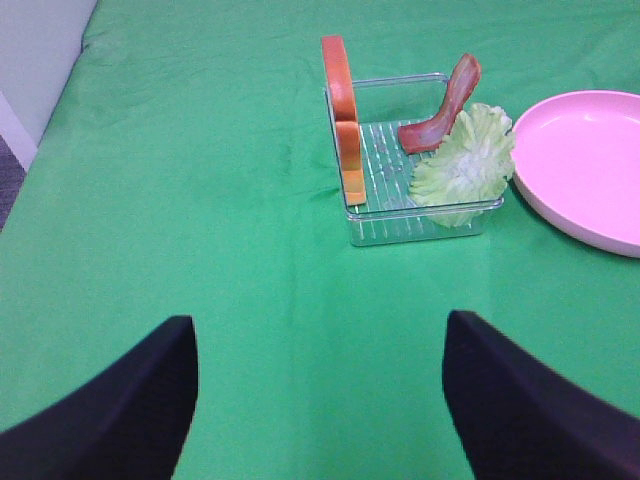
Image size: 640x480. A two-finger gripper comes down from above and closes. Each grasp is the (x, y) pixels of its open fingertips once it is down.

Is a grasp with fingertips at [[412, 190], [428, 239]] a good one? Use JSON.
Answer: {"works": false, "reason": "blocked"}

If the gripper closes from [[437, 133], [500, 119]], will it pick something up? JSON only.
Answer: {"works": true}

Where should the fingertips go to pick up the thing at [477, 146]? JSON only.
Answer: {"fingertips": [[414, 148], [519, 160]]}

